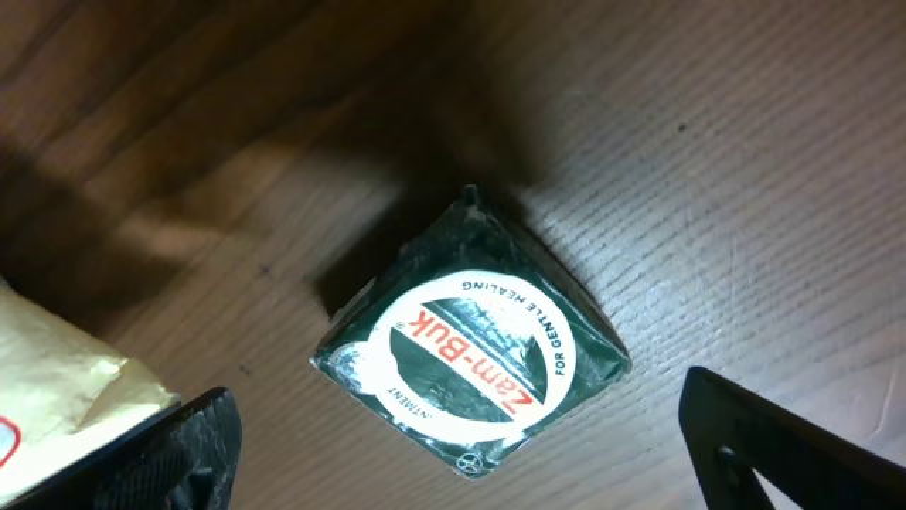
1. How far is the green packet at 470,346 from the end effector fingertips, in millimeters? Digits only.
26
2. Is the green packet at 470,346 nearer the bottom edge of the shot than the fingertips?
no
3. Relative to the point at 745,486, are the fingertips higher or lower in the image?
higher
